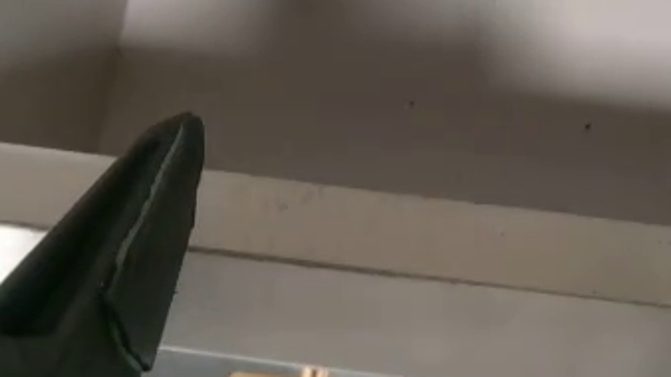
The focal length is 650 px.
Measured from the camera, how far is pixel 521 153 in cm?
27.1

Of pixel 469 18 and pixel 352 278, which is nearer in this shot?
pixel 352 278

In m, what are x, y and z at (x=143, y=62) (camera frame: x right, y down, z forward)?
(-0.082, -0.055, 0.291)

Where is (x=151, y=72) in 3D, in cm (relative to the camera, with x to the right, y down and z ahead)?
(-7.9, -5.1, 29.0)

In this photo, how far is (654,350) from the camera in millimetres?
122

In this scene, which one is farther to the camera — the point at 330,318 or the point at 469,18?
the point at 469,18

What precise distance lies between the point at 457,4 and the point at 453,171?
0.242 feet

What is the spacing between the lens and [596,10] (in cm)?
27.1

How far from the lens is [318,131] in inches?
11.12

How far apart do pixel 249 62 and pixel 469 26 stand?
98 mm

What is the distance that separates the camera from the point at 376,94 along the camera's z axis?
0.280 m

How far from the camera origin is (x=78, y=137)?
0.268m

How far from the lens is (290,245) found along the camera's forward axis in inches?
5.05

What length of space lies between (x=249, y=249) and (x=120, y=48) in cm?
19.4

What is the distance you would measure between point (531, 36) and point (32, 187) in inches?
8.29

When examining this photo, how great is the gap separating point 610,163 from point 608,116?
0.021 metres

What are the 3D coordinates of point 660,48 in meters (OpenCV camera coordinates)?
(0.142, -0.061, 0.267)

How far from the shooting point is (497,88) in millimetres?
274

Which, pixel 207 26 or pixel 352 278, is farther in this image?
pixel 207 26

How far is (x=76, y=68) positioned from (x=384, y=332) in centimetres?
18.9

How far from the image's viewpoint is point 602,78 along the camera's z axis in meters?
0.269
